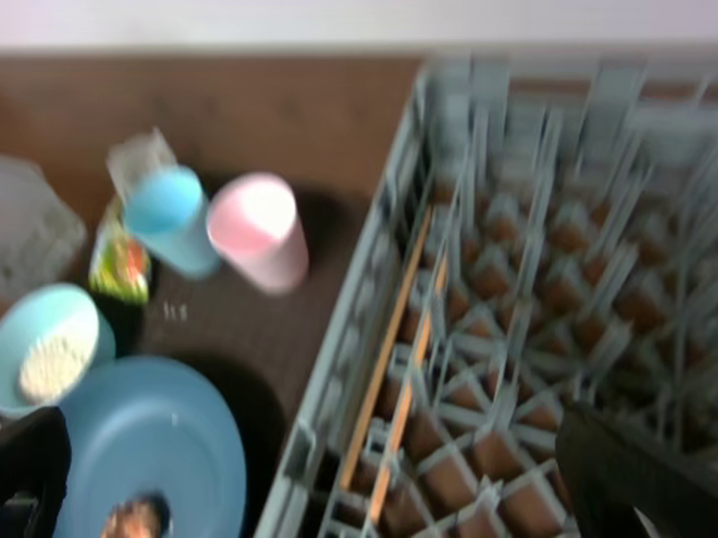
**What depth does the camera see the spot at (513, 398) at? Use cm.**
35 centimetres, roughly.

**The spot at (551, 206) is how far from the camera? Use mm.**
427 millimetres, roughly.

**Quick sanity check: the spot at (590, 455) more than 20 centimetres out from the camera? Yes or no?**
no

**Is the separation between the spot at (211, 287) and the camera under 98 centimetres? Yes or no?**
yes

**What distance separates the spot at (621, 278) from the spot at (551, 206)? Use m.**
I'd say 0.11 metres.

